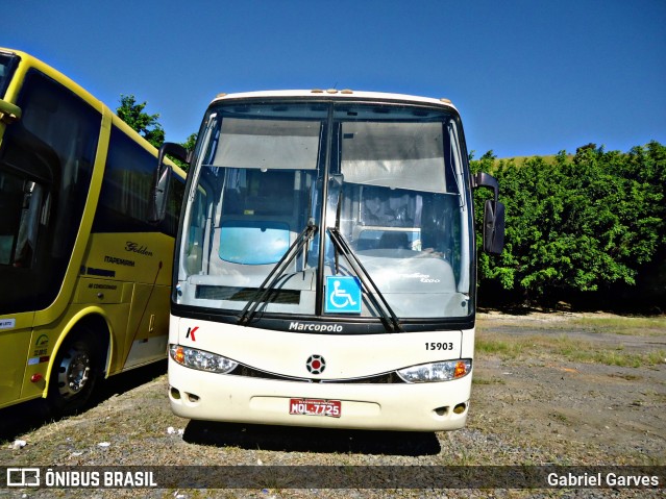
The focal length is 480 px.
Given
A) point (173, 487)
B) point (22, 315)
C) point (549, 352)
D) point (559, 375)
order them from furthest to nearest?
1. point (549, 352)
2. point (559, 375)
3. point (22, 315)
4. point (173, 487)

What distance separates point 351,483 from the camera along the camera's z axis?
3924 mm

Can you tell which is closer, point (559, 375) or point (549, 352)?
point (559, 375)

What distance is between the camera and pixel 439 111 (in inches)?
192

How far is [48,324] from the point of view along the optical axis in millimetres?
4915

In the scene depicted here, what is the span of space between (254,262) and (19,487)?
8.21 feet

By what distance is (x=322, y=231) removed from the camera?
4.28 meters

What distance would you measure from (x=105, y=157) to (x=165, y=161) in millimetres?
2311

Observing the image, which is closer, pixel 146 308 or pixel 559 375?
pixel 146 308

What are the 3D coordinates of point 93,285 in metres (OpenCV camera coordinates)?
(-2.84, 0.43, 5.70)

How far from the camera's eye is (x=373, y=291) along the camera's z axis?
413 cm

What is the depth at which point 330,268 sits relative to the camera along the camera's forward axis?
13.8ft

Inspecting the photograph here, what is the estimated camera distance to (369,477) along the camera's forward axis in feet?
13.3

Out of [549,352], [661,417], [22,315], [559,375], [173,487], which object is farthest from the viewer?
[549,352]

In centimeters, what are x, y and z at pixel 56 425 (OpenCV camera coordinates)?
(-294, 187, 513)

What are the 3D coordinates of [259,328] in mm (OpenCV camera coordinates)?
(-620, 662, 4038)

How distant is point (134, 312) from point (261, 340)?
141 inches

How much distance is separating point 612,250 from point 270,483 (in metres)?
26.4

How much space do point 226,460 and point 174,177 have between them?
17.6ft

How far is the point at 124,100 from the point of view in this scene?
22.3m

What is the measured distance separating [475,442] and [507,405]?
175cm

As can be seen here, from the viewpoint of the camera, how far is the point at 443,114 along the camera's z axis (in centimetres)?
490
